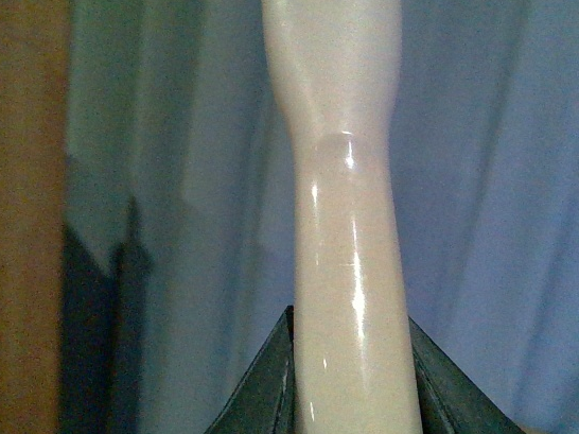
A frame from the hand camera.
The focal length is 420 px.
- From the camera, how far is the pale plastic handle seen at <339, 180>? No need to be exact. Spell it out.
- nine centimetres
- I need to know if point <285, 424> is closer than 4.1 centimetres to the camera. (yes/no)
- no
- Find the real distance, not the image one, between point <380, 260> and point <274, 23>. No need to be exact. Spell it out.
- seven centimetres
